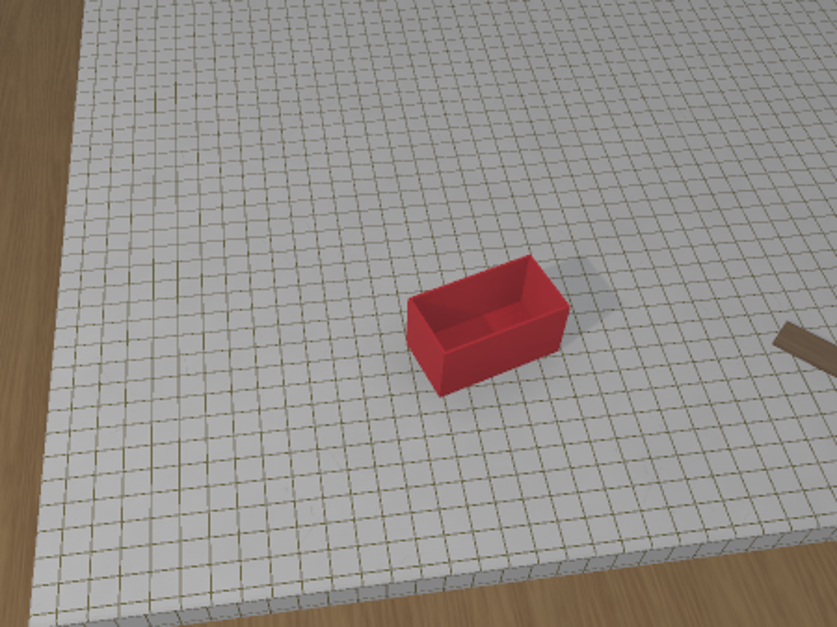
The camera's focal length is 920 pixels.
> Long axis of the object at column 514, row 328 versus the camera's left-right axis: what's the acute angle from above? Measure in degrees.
27
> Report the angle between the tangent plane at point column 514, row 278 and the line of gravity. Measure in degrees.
0
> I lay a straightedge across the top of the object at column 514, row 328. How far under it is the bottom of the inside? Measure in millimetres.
51
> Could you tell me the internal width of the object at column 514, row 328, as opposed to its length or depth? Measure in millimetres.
52
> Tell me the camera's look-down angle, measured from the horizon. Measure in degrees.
51
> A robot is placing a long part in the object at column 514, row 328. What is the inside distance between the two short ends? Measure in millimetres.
98
